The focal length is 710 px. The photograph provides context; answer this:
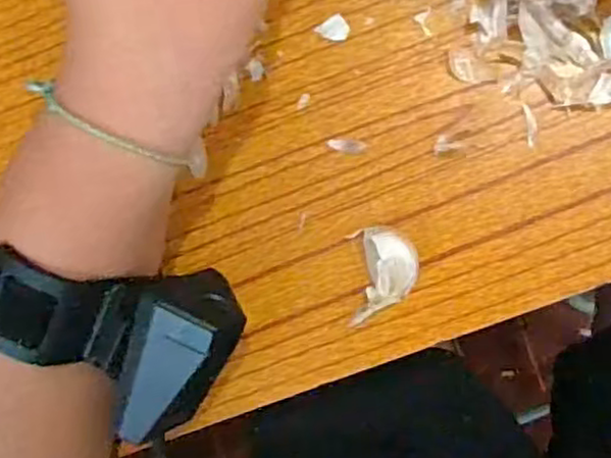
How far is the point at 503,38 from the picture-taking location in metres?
0.293

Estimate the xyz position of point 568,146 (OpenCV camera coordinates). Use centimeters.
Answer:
(11.0, -3.5, 29.1)

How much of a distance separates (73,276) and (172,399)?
5.6cm

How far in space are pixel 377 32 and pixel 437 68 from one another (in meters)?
0.030

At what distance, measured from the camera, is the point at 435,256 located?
30.4cm

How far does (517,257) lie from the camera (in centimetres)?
29.5

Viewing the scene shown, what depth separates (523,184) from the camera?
295 mm

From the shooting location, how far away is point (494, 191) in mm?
297

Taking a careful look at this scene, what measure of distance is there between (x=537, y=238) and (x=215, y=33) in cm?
15.4

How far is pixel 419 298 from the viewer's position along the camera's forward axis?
30.5cm

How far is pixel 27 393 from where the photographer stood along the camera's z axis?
304 mm

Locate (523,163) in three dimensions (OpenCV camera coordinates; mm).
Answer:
(92, -28, 295)

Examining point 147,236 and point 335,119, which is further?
point 335,119

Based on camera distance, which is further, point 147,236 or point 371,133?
point 371,133

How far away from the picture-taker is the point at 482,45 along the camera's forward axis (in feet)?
0.969

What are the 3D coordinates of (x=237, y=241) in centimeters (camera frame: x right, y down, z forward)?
(-3.0, 0.6, 31.8)

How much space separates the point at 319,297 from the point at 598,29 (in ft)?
0.530

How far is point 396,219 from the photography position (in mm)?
305

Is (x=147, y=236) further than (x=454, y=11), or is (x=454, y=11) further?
(x=454, y=11)

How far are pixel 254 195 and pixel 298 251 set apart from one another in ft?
0.102

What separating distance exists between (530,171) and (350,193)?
0.255 feet
